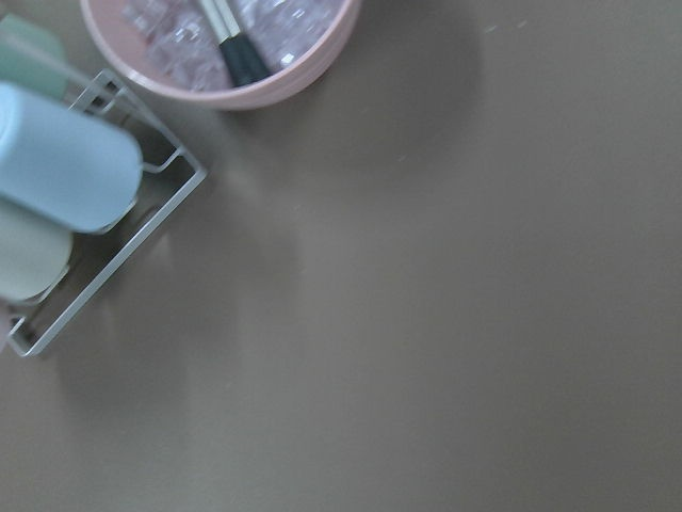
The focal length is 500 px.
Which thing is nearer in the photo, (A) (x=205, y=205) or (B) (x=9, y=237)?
(B) (x=9, y=237)

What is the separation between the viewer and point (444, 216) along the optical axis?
37.3 cm

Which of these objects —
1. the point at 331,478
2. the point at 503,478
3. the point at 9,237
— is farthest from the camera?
the point at 331,478

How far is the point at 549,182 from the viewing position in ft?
1.18

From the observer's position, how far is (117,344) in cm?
42.0

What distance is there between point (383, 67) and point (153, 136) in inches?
7.90

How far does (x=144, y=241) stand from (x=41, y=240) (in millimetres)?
104

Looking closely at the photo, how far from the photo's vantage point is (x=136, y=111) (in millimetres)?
426

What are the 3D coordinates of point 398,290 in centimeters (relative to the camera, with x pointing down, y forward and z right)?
(2.4, 37.6, 4.3)

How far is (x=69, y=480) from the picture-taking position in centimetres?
42.0

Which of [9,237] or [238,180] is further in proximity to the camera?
[238,180]

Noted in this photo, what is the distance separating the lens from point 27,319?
439 mm

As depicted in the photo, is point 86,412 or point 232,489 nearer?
point 232,489

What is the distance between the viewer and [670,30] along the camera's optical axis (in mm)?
350

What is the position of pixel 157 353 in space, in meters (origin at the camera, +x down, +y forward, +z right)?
(0.079, 0.412, -0.153)

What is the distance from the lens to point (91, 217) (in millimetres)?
321

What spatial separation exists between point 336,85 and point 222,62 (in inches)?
3.65

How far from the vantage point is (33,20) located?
457mm

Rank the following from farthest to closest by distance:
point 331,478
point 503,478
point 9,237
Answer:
point 331,478
point 503,478
point 9,237

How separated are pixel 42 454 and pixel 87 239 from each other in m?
0.19

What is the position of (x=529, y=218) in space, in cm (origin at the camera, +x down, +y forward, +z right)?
(-3.0, 36.0, 13.6)

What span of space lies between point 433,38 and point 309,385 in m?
0.28

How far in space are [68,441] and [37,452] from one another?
1.30 inches
